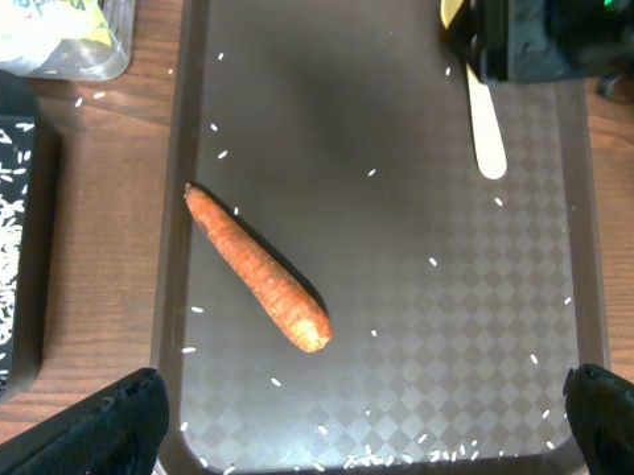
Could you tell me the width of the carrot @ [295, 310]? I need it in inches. Approximately 0.8 in.
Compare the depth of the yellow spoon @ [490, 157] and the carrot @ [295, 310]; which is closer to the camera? The carrot.
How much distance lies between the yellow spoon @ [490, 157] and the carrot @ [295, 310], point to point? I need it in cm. Approximately 18.2 cm.
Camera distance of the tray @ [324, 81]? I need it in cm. Approximately 30.9 cm.
